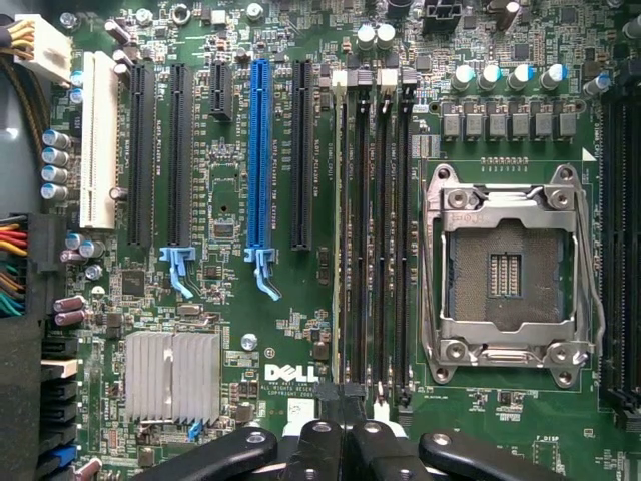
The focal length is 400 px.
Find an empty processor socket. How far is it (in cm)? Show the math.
Pixel: (507, 274)
Edges: (505, 330), (509, 220)
Span in the image = sqrt((509 - 505)^2 + (330 - 220)^2) = 110 px
Real span ≈ 5.2 cm
Depth = focal length * real span / span in the image = 400 * 5.2 / 110 = 18.9 cm
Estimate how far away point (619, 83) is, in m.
0.175
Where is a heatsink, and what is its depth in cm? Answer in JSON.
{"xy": [172, 377], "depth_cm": 19.2}
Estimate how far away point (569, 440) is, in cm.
18.3
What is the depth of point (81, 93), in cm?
19.9
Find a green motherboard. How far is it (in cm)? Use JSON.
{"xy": [300, 332], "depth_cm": 19.5}
